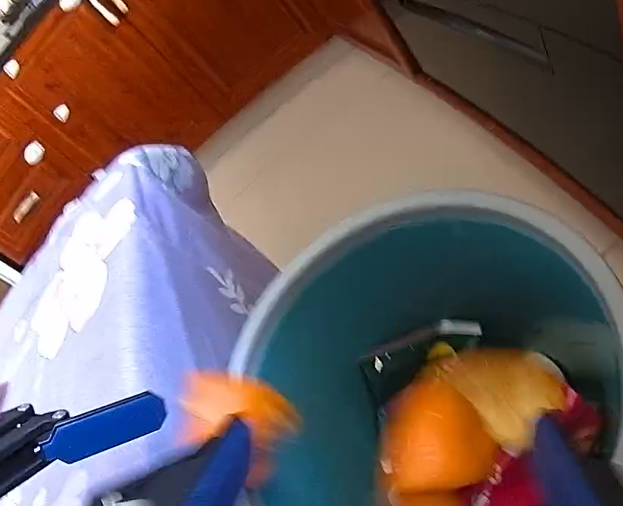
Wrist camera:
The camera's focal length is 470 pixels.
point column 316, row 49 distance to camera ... 52.0 inches
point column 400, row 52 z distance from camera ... 34.6 inches
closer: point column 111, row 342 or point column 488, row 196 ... point column 488, row 196
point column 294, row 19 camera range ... 48.9 inches
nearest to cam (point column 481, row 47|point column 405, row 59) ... point column 481, row 47
